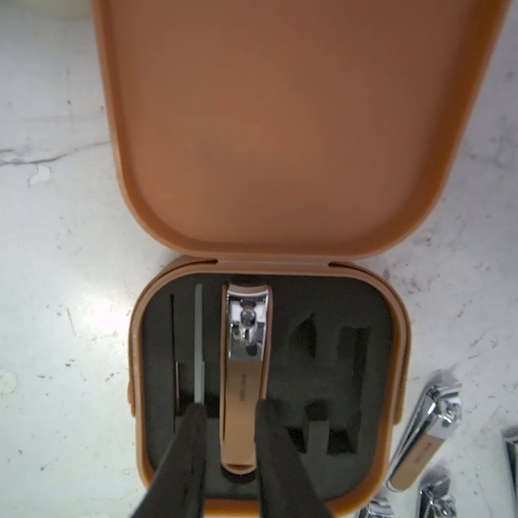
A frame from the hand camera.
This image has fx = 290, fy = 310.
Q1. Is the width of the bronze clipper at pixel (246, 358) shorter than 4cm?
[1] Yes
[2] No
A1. [1]

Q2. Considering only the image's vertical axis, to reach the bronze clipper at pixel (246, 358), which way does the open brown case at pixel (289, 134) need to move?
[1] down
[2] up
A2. [1]

